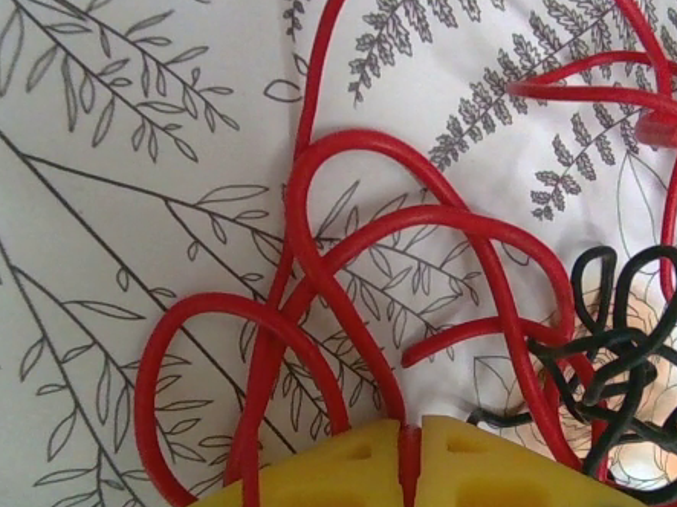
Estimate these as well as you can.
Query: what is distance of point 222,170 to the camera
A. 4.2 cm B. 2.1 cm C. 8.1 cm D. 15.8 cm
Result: C.
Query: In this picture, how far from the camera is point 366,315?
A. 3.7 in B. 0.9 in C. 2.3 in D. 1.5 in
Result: A.
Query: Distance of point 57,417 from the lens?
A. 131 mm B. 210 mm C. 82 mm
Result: C.
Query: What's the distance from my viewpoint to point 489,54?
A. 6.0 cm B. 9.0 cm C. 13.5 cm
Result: B.
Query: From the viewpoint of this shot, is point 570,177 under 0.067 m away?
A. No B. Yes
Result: A.
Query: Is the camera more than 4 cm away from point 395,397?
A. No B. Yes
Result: B.
